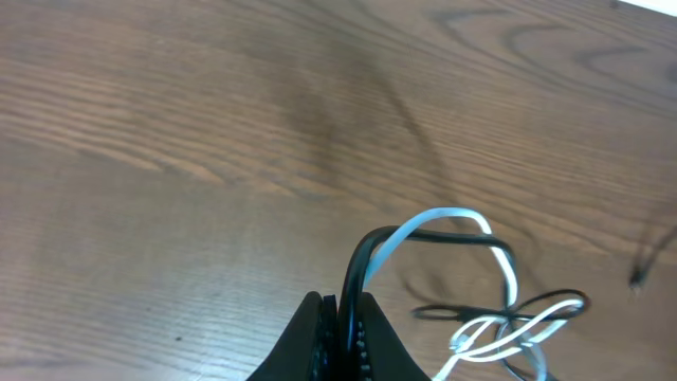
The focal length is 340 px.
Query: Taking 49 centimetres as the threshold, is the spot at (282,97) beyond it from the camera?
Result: No
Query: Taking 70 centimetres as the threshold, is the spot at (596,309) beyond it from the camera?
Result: No
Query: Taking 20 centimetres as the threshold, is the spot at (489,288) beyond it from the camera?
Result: Yes
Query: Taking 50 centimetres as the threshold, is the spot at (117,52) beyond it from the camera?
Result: No
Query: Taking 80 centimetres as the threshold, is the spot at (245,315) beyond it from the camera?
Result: No
